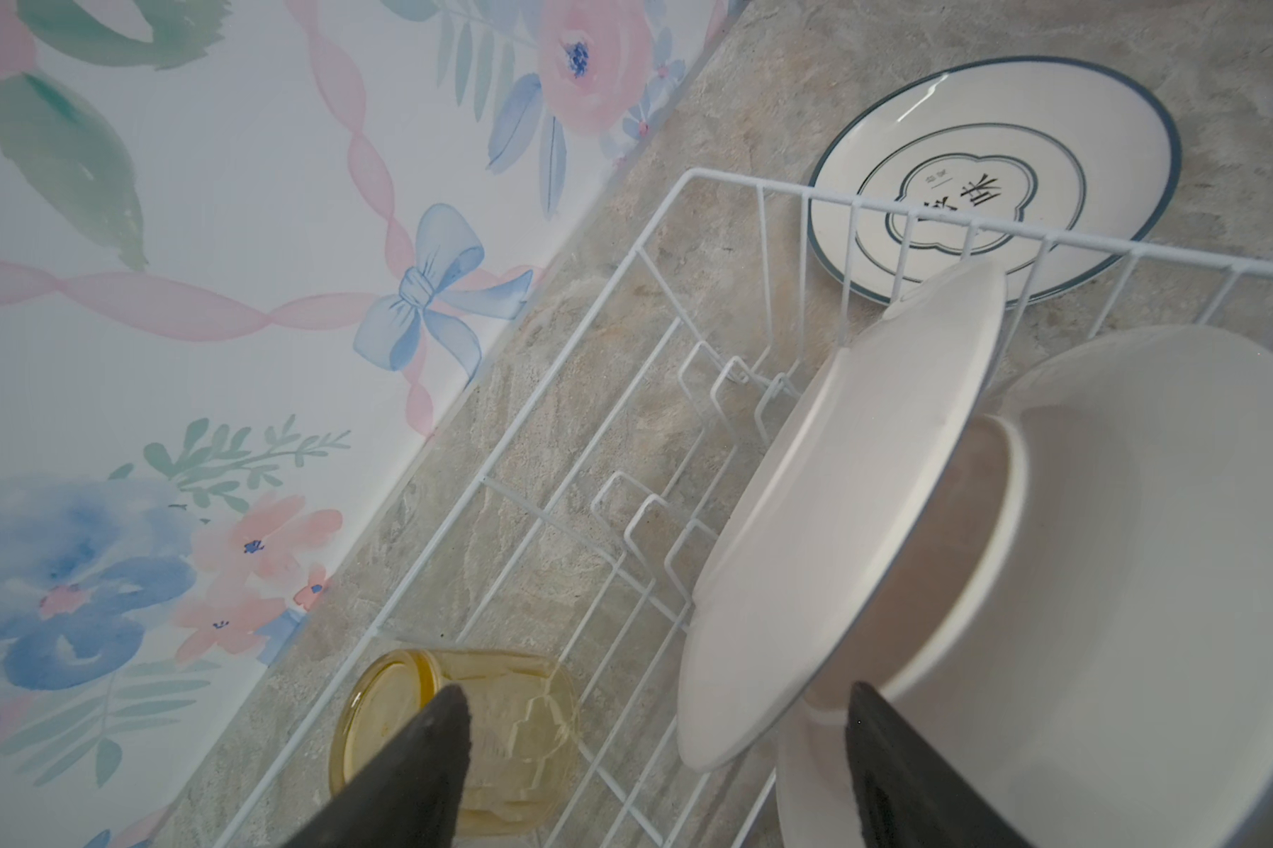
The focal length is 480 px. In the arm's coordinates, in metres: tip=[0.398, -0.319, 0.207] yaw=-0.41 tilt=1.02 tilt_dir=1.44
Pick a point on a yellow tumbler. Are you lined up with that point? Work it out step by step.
Yellow tumbler: pixel (524, 707)
Spot straight below the gripper: (802, 711)
Error right in the image ~ -0.123 m
Error up in the image ~ 0.002 m
Image right, in the arm's axes = (cos(yaw), sin(yaw)) = (cos(-0.41), sin(-0.41)) = (0.917, -0.399)
Image up, in the arm's axes = (-sin(yaw), cos(yaw)) = (0.399, 0.917)
Move = error right * image right + error up * image up = -0.123 * (0.917, -0.399) + 0.002 * (0.399, 0.917) = (-0.112, 0.051) m
New position = tip + move = (0.398, -0.319) + (-0.112, 0.051) = (0.286, -0.268) m
Length of the move = sqrt((-0.112)**2 + 0.051**2) = 0.123 m
Lined up (within 0.02 m)? 0.123 >= 0.02, so no
